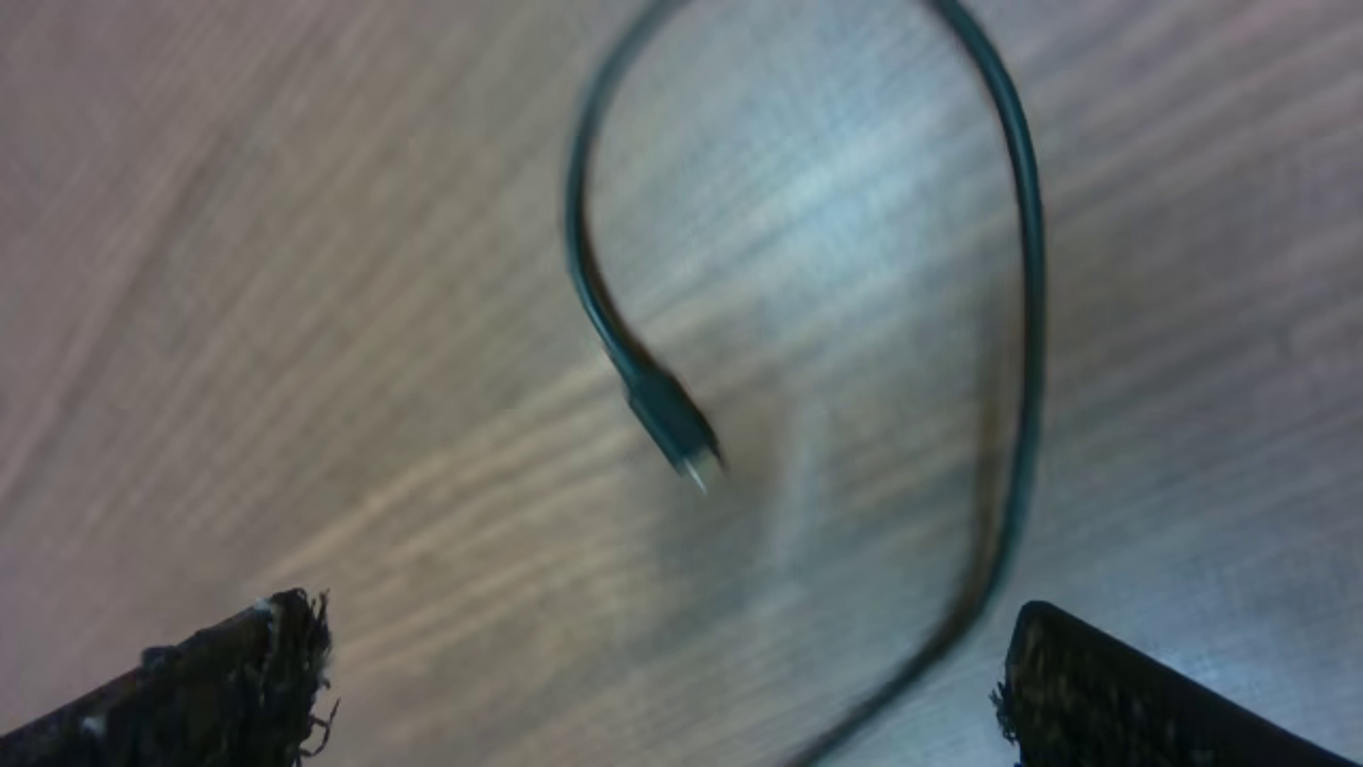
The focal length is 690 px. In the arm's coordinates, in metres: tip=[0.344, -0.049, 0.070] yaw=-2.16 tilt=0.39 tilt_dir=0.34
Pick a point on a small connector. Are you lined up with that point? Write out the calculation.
Small connector: at (674, 422)
Going straight down, the gripper lands at: (780, 463)
Gap right in the picture: about -0.026 m
Gap up in the picture: about 0.009 m
Picture right, in the arm's axes = (cos(yaw), sin(yaw)) = (cos(-2.16), sin(-2.16)) = (-0.556, -0.831)
Picture up, in the arm's axes = (-sin(yaw), cos(yaw)) = (0.831, -0.556)
Move = gap right * picture right + gap up * picture up = -0.026 * (-0.556, -0.831) + 0.009 * (0.831, -0.556) = (0.022, 0.017) m
Target = tip + move = (0.344, -0.049) + (0.022, 0.017) = (0.366, -0.032) m
Length of the move = sqrt(0.022^2 + 0.017^2) = 0.028 m
Lined up (within 0.02 m)? 0.028 >= 0.02, so no
